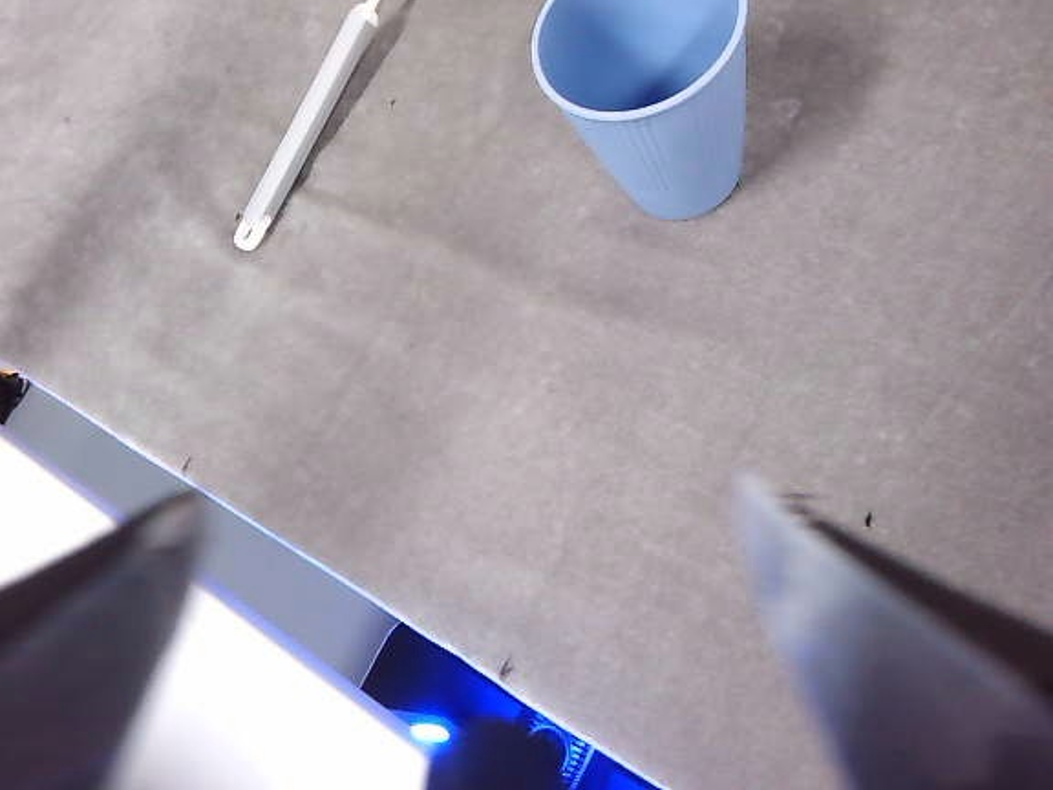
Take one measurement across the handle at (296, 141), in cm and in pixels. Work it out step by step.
Physical span ≈ 17.1 cm
Endpoints: (239, 248), (370, 7)
Span in pixels = √((370 - 239)² + (248 - 7)²) = 274 px
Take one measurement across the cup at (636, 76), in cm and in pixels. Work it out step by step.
Physical span ≈ 8.0 cm
Endpoints: (535, 75), (744, 78)
Span in pixels = √((744 - 535)² + (78 - 75)²) = 209 px
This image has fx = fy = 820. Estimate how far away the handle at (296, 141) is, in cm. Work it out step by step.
Distance = focal length · physical span / span in pixels = 820 · 17.1 / 274 = 51.2 cm
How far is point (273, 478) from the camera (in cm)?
44.2
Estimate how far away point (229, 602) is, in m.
0.430
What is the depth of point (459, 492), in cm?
39.8
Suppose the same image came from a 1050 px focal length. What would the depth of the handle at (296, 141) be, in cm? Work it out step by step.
Distance = focal length · physical span / span in pixels = 1050 · 17.1 / 274 = 65.5 cm
